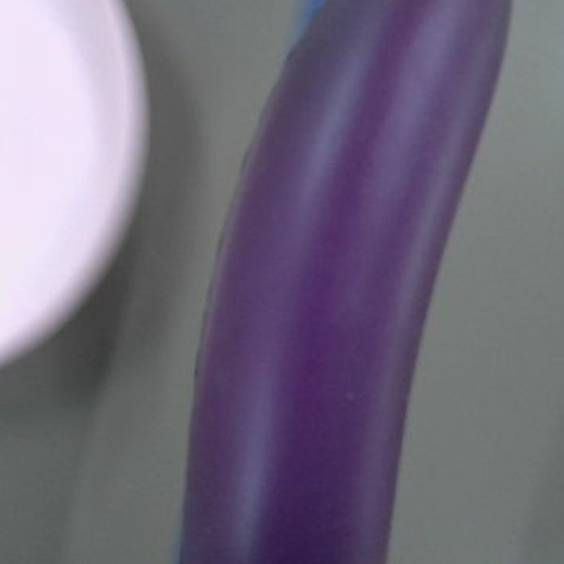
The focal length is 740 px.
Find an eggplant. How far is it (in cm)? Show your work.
Pixel: (376, 110)
Edges: (220, 246), (430, 293)
Size in pixels = √((430 − 220)² + (293 − 246)²) = 215 px
Real size ≈ 2.7 cm
Distance from the camera = focal length × real size ÷ size in pixels = 740 × 2.7 ÷ 215 = 9.3 cm
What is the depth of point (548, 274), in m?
0.267
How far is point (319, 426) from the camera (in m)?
0.088
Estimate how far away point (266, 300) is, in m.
0.090
